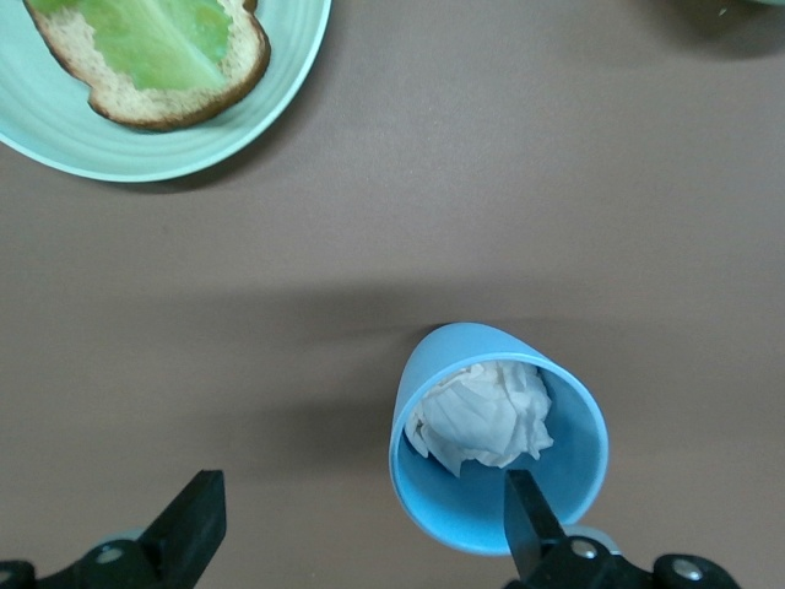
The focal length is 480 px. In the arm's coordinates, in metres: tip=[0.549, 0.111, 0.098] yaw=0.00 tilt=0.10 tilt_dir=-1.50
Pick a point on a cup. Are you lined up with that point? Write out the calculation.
Cup: at (459, 512)
Going straight down, the gripper lands at: (376, 372)
Error right in the picture ≈ 0.036 m
Error up in the picture ≈ -0.033 m
Picture right, in the arm's axes = (cos(yaw), sin(yaw)) = (cos(0.00), sin(0.00)) = (1.000, 0.000)
Picture up, in the arm's axes = (-sin(yaw), cos(yaw)) = (0.000, 1.000)
Move = error right × picture right + error up × picture up = 0.036 × (1.000, 0.000) + (-0.033) × (0.000, 1.000) = (0.036, -0.033) m
Goal = tip + move = (0.549, 0.111) + (0.036, -0.033) = (0.585, 0.078) m
Length of the move = √(0.036² + (-0.033)²) = 0.049 m
Lined up (within 0.02 m)? 0.049 ≥ 0.02, so no
